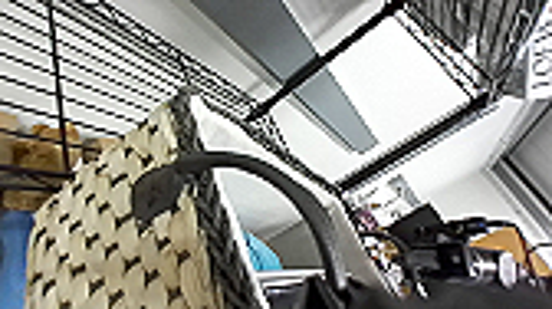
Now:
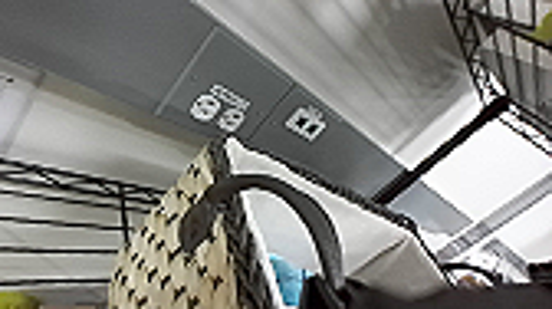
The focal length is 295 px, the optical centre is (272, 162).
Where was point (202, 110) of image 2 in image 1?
out of view
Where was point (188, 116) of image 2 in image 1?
out of view
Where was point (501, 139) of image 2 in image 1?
[404, 57]
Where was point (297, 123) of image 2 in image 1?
out of view
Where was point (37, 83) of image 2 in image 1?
out of view
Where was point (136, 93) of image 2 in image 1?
out of view
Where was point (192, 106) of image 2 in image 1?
out of view
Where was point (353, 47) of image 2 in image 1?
out of view
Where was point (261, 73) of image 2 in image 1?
out of view
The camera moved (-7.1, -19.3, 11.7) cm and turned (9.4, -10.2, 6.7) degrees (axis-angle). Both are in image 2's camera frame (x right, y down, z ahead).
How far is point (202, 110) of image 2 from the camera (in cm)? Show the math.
Match in image 1: out of view, so can't triangulate
Estimated depth ≈ 35.4 cm
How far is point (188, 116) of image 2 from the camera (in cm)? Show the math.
Match in image 1: out of view, so can't triangulate
Estimated depth ≈ 35.2 cm
